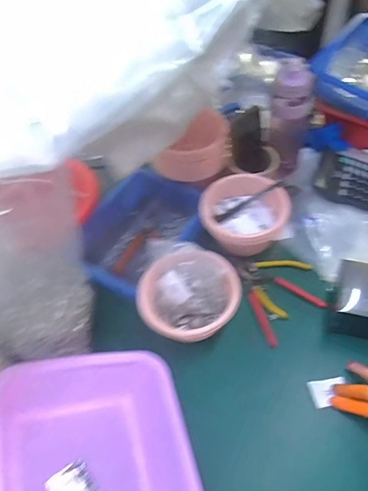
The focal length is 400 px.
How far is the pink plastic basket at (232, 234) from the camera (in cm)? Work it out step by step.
Opposite edges: (198, 212), (291, 212)
Real size ≈ 17.6 cm
Apparent size = 291 - 198 = 93 px
Distance = focal length * real size / apparent size = 400 * 17.6 / 93 = 75.7 cm
